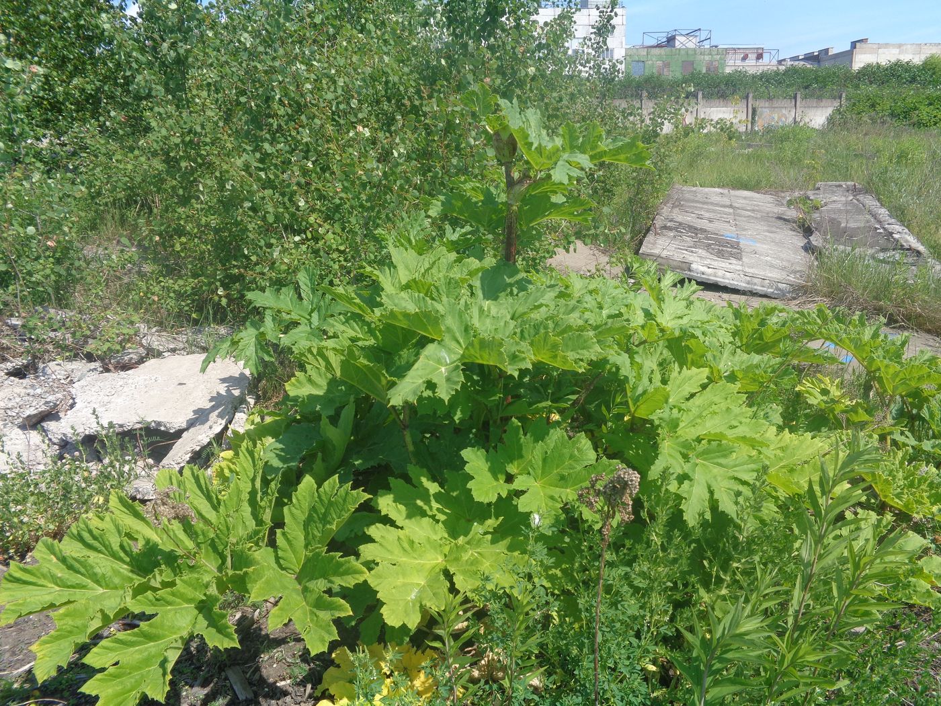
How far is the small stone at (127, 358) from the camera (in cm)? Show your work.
Edge pixels: (108, 365), (146, 358)
True span ≈ 27.9 cm
Apparent span = sqrt((146 - 108)^2 + (365 - 358)^2) = 39 px
Focal length ≈ 590 px
Depth = focal length * true span / apparent span = 590 * 27.9 / 39 = 422.1 cm
